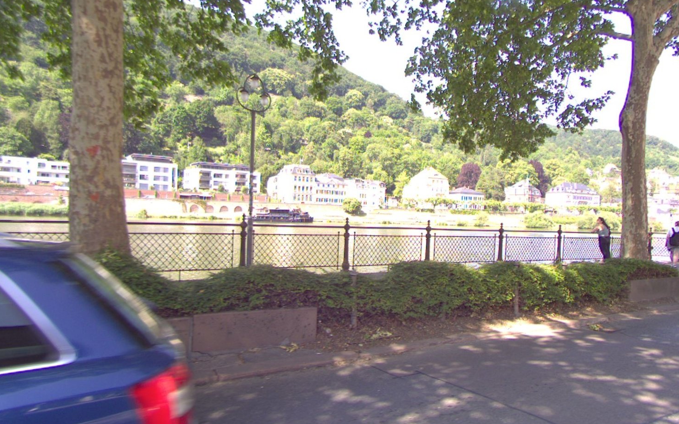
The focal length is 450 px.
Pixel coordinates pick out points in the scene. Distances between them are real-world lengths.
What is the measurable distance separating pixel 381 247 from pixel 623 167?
614cm

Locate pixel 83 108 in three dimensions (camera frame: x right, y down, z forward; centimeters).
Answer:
(-275, -107, 488)

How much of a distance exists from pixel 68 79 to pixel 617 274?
32.3 ft

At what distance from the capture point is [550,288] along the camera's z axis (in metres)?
7.85

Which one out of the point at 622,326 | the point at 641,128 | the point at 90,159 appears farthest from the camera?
the point at 641,128

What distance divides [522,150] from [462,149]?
4.74m

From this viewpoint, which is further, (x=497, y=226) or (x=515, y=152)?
(x=515, y=152)

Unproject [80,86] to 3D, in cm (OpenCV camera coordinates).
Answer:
(-278, -129, 488)

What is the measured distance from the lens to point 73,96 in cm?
488

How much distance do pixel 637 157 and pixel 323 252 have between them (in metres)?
7.81

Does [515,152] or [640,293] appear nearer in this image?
[640,293]

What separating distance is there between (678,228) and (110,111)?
735 inches

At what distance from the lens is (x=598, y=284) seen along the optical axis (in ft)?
28.4

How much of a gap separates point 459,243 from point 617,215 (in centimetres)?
386

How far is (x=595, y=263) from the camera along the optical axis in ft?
28.5

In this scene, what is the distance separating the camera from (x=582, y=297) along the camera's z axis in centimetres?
860

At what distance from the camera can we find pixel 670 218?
16511 mm

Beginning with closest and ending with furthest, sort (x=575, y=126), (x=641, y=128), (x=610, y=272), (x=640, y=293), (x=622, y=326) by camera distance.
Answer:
1. (x=622, y=326)
2. (x=610, y=272)
3. (x=640, y=293)
4. (x=641, y=128)
5. (x=575, y=126)

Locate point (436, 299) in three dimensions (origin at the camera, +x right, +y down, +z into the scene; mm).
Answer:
(1425, 1238, 6679)

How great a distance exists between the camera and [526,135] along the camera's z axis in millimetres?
16595

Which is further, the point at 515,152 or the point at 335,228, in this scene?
the point at 515,152

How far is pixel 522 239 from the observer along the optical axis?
551 inches

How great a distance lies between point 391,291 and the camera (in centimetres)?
612
